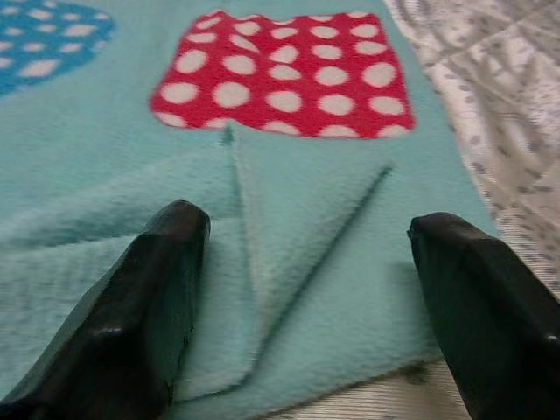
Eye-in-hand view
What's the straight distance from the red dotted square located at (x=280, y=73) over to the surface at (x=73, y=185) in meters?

0.128 m.

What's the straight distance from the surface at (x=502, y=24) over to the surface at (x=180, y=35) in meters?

0.256 m.

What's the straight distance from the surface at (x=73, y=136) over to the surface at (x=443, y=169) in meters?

0.168 m.

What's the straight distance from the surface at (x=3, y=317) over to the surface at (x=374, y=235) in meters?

0.110 m.

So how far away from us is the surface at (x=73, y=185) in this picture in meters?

0.138 m.

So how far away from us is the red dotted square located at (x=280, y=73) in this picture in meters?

0.209 m.

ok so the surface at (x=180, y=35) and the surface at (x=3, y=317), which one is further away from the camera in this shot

The surface at (x=180, y=35).

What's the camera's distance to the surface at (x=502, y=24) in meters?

0.289 m.

